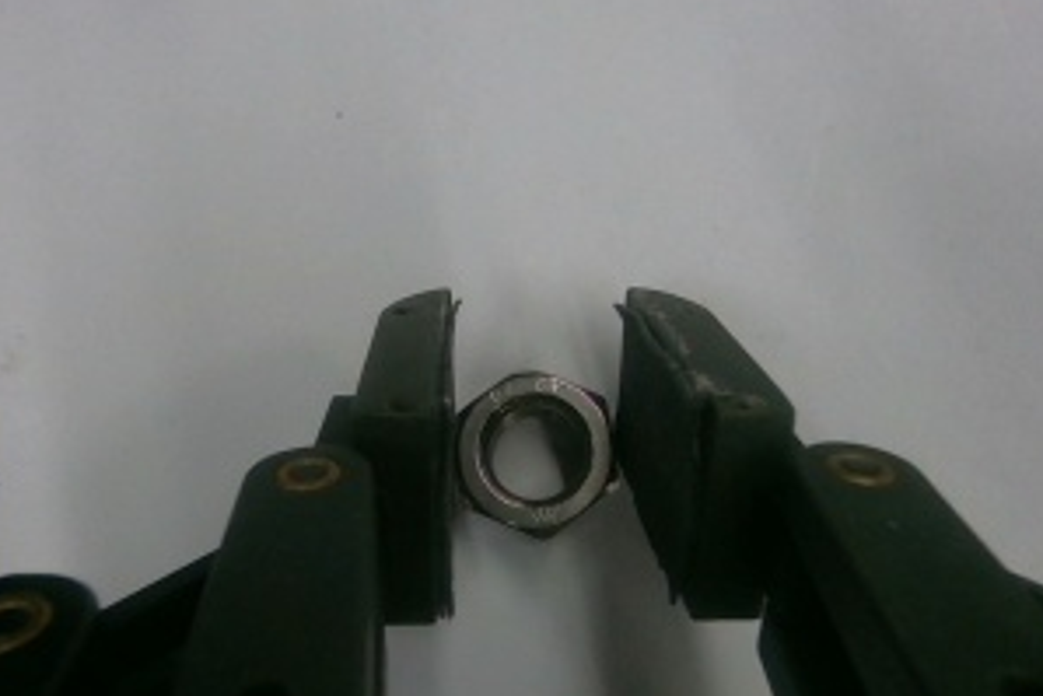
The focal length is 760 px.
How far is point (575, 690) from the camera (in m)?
0.103
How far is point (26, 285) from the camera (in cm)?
12.5
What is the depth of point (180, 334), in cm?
12.0
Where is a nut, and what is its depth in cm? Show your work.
Location: (533, 396)
Opposite edges: (537, 375), (537, 536)
Size in the image = 536 − 375 = 161 px
Actual size ≈ 1.9 cm
Depth = focal length × actual size ÷ size in the image = 760 × 1.9 ÷ 161 = 9.0 cm
